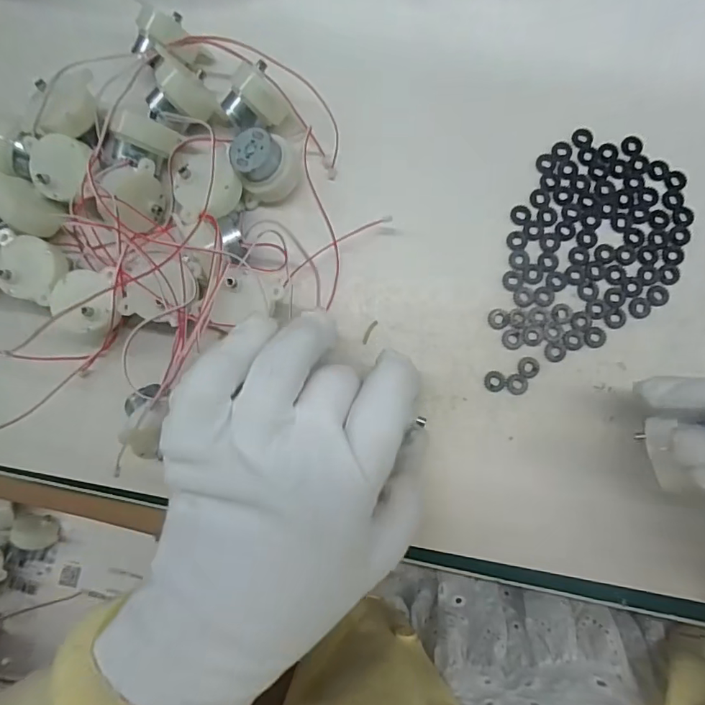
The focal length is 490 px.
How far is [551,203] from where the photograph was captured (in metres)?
0.255

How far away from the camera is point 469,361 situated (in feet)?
0.828

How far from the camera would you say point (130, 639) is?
17.4cm

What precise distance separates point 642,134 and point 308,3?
194 millimetres

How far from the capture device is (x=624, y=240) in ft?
0.823

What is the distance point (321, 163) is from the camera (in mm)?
265

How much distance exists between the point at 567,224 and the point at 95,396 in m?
0.268

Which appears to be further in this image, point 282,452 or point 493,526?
point 493,526

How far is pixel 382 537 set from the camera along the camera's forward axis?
0.647 ft

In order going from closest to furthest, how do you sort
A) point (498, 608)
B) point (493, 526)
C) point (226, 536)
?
1. point (226, 536)
2. point (493, 526)
3. point (498, 608)

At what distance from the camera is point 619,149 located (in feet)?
0.837

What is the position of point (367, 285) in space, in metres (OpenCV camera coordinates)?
(0.008, -0.035, 0.259)

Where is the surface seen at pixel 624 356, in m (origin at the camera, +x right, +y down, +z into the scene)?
(0.137, 0.002, 0.246)

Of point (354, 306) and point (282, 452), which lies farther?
point (354, 306)

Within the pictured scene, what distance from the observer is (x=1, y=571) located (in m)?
0.386

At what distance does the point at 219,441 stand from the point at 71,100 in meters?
0.200

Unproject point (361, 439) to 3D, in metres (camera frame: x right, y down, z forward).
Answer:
(0.003, 0.033, 0.187)

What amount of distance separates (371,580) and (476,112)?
236mm

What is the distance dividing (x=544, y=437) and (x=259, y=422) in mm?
145

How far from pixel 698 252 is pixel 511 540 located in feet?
0.568

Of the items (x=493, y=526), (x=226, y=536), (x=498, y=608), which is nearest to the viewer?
(x=226, y=536)

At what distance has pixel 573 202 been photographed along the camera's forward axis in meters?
0.255

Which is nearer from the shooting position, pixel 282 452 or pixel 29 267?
pixel 282 452
